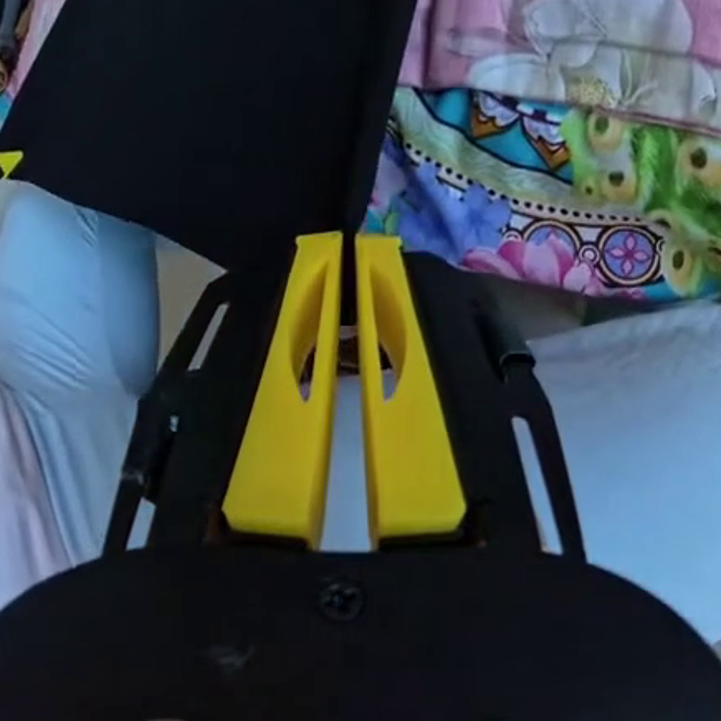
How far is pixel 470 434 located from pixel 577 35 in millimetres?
202

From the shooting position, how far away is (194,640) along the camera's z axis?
0.159 ft

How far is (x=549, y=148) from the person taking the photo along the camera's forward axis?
0.679ft

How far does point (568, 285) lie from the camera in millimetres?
254

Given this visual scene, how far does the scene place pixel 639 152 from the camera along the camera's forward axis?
0.181m

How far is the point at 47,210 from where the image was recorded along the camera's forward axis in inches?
18.78

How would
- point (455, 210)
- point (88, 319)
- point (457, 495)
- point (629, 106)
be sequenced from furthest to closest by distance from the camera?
point (88, 319), point (455, 210), point (629, 106), point (457, 495)

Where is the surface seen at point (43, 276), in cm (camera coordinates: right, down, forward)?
(-34.8, -7.3, 43.6)

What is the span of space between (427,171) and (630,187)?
11.6 cm

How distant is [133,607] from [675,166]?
0.796ft

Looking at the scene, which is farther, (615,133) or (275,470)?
(615,133)

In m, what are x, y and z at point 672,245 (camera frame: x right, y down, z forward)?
(0.174, -0.054, 0.221)

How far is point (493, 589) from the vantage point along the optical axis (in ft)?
0.177

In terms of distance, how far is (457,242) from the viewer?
275 millimetres

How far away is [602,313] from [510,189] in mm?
101

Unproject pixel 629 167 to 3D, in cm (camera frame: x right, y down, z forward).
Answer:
(13.1, -8.4, 18.8)

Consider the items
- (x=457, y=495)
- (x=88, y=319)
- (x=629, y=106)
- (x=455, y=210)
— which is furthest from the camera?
(x=88, y=319)

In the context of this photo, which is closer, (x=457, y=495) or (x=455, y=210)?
(x=457, y=495)

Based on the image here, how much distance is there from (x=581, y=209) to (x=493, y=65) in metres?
0.092

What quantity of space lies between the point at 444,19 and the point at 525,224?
0.123m

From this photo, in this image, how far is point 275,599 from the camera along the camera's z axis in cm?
5.3

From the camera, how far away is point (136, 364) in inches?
17.69

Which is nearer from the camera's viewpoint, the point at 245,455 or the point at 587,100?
the point at 245,455
